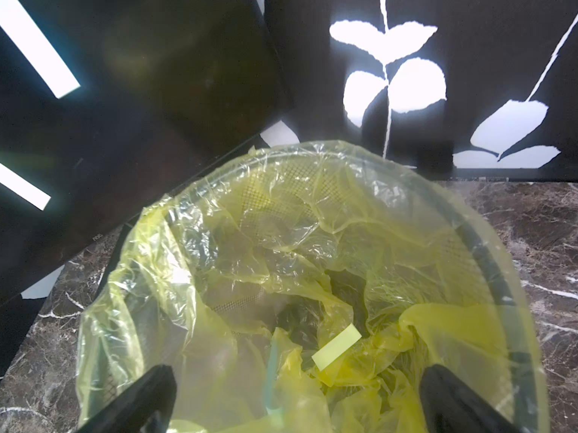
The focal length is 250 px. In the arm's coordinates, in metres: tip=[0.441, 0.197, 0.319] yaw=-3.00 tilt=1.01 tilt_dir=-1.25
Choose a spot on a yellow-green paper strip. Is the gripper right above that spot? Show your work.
Yellow-green paper strip: pixel (331, 351)
Spot straight below the gripper: (354, 384)
Gap right in the picture ≈ -0.023 m
Gap up in the picture ≈ 0.035 m
Picture right, in the arm's axes = (cos(yaw), sin(yaw)) = (cos(-3.00), sin(-3.00)) = (-0.990, -0.141)
Picture up, in the arm's axes = (-sin(yaw), cos(yaw)) = (0.141, -0.990)
Move = gap right × picture right + gap up × picture up = -0.023 × (-0.990, -0.141) + 0.035 × (0.141, -0.990) = (0.028, -0.031) m
New position = tip + move = (0.441, 0.197) + (0.028, -0.031) = (0.469, 0.166) m
Distance to move = √(0.028² + (-0.031)²) = 0.042 m
Lined up (within 0.02 m)? 0.042 ≥ 0.02, so no
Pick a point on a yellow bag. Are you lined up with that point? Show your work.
Yellow bag: pixel (311, 240)
Spot straight below the gripper: (354, 384)
Gap right in the picture ≈ -0.021 m
Gap up in the picture ≈ 0.124 m
Picture right, in the arm's axes = (cos(yaw), sin(yaw)) = (cos(-3.00), sin(-3.00)) = (-0.990, -0.141)
Picture up, in the arm's axes = (-sin(yaw), cos(yaw)) = (0.141, -0.990)
Move = gap right × picture right + gap up × picture up = -0.021 × (-0.990, -0.141) + 0.124 × (0.141, -0.990) = (0.038, -0.120) m
New position = tip + move = (0.441, 0.197) + (0.038, -0.120) = (0.479, 0.077) m
Distance to move = √(0.038² + (-0.120)²) = 0.126 m
Lined up (within 0.02 m)? 0.126 ≥ 0.02, so no
